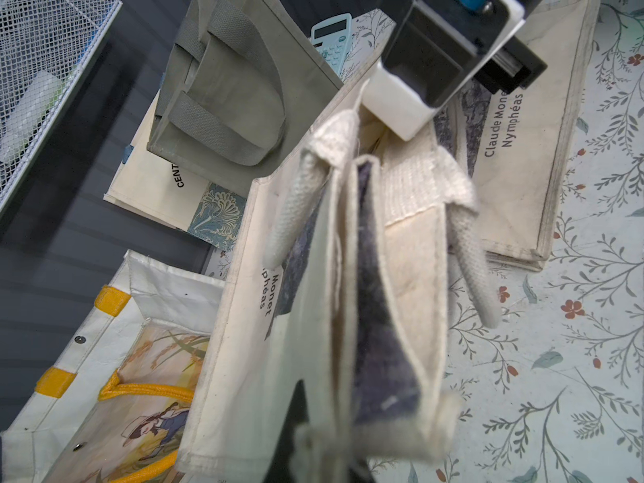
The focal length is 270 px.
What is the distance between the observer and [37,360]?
17.62 inches

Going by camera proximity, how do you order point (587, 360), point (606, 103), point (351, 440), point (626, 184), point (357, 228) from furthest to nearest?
1. point (606, 103)
2. point (626, 184)
3. point (587, 360)
4. point (357, 228)
5. point (351, 440)

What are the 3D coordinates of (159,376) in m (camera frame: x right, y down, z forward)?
(-0.190, 0.147, 0.313)

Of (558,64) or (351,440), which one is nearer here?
(351,440)

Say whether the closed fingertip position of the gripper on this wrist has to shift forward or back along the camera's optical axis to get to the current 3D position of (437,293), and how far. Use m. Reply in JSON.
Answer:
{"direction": "back", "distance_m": 0.019}

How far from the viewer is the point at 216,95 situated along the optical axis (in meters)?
0.362

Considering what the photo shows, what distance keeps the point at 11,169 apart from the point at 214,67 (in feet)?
0.914

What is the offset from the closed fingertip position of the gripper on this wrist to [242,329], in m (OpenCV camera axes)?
(-0.065, 0.019, 0.131)

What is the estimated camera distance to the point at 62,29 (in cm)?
36.8

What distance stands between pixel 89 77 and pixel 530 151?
0.711 metres

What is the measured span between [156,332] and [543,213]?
46.8 cm

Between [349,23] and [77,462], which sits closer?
[77,462]

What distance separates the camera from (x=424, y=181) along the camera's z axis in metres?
0.099

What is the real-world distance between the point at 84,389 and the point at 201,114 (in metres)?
0.409

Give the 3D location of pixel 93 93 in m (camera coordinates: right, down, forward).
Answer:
(-0.409, -0.249, 0.476)

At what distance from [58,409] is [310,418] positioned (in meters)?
0.529

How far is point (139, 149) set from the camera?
1.675 feet

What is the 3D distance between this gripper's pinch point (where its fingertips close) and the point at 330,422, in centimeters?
3.7

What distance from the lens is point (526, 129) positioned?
14.71 inches

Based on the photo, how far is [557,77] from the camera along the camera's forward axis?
14.73 inches

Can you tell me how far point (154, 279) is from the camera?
35.4 centimetres

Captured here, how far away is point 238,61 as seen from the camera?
0.359 m

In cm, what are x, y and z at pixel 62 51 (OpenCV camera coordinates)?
(-36.0, -24.6, 36.7)

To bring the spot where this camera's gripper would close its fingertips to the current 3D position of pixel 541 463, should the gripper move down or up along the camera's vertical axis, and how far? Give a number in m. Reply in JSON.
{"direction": "down", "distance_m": 0.151}

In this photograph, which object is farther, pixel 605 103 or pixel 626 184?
pixel 605 103

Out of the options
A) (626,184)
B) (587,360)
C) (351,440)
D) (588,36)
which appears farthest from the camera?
(588,36)

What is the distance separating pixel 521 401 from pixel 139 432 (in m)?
0.447
